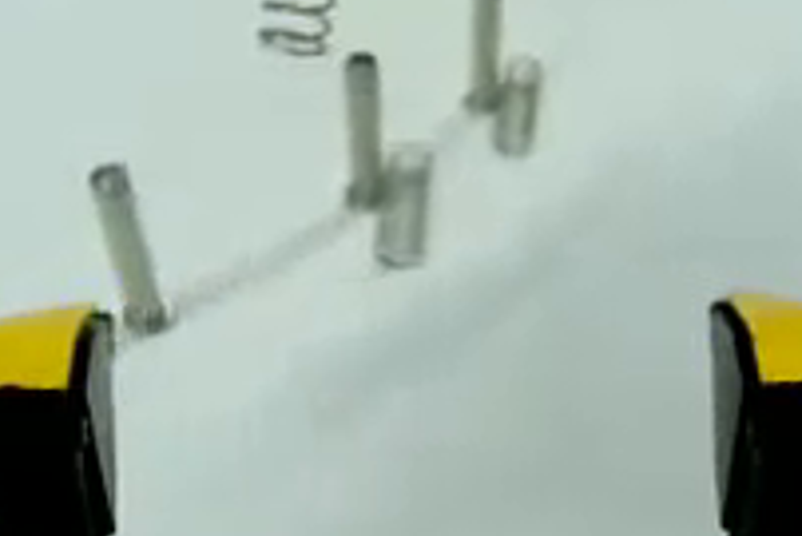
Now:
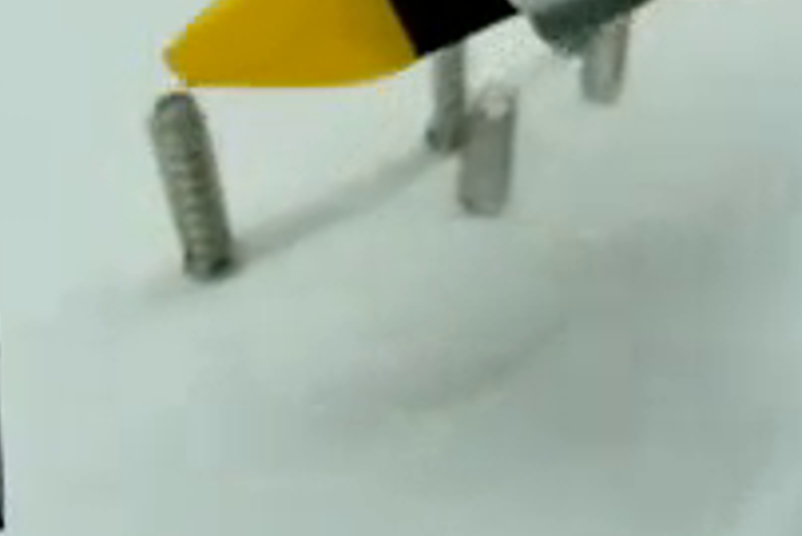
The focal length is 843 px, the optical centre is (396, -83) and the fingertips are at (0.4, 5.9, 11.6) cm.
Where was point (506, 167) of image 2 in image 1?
[421, 223]
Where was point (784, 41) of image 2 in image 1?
[693, 95]
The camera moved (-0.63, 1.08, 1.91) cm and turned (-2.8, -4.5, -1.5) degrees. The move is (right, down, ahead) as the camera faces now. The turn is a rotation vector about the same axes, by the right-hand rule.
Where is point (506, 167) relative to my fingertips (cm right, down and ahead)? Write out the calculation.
Match in image 1: (421, 223)
Lens distortion: too large to triangulate
Depth ~ 25.6 cm
Right of the camera ~ 3.5 cm
Down from the camera ~ 7.9 cm
From the fingertips = (right, down, depth) - fingertips = (3.5, 7.9, 25.6) - (0.4, 5.9, 11.6) = (3.1, 2.0, 14.0) cm
Between the fingers? no
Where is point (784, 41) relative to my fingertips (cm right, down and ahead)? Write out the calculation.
Match in image 1: (693, 95)
Lens distortion: too large to triangulate
Depth ~ 32.2 cm
Right of the camera ~ 16.1 cm
Down from the camera ~ 5.2 cm
From the fingertips = (right, down, depth) - fingertips = (16.1, 5.2, 32.2) - (0.4, 5.9, 11.6) = (15.7, -0.7, 20.6) cm
Between the fingers? no
